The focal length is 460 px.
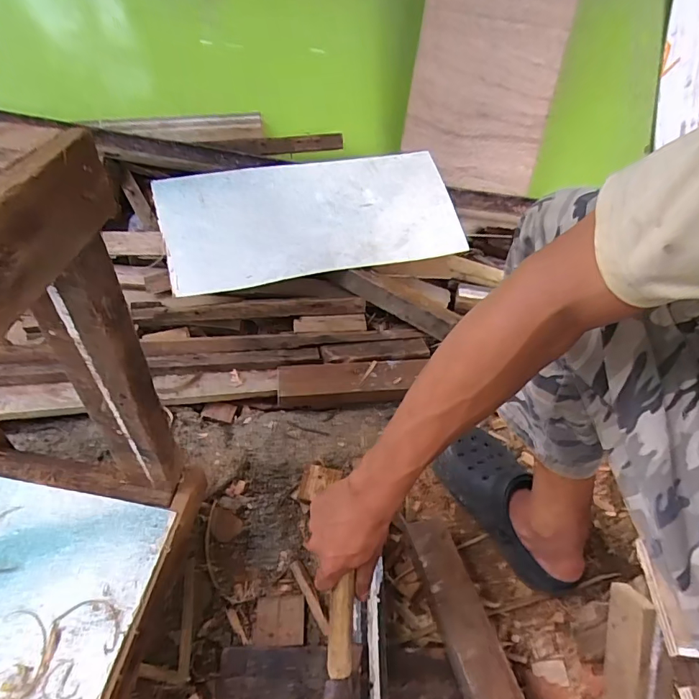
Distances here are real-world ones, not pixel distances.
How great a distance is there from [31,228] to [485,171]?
1.099 metres

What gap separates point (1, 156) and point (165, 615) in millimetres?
559

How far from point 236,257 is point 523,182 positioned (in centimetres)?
81.8

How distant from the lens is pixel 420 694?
1.785 feet

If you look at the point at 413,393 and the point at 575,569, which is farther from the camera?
the point at 575,569

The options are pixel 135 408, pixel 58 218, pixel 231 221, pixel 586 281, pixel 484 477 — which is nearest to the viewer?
pixel 58 218

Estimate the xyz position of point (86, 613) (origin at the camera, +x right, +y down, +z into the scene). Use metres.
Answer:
(-0.280, 0.282, 0.493)

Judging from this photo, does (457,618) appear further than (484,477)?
No

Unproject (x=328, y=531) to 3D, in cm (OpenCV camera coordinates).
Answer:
(-2.1, 18.0, 45.7)

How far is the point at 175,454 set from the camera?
0.558m

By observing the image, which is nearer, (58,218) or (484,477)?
(58,218)

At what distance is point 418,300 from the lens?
2.888 ft

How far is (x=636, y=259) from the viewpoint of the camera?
0.281 metres

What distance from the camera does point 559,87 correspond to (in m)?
1.214

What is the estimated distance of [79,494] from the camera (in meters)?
0.575

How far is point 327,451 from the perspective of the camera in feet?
2.534

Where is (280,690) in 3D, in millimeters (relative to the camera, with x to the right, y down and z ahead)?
(-81, 401, 543)

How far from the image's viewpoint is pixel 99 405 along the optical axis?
0.468 m

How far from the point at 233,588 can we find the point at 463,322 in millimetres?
513

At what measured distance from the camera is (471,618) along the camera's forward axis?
1.864 ft

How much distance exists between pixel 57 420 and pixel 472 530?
689 millimetres

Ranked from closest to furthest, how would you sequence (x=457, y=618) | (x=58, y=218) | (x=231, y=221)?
(x=58, y=218) → (x=457, y=618) → (x=231, y=221)

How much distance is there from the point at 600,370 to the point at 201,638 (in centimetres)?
58.0
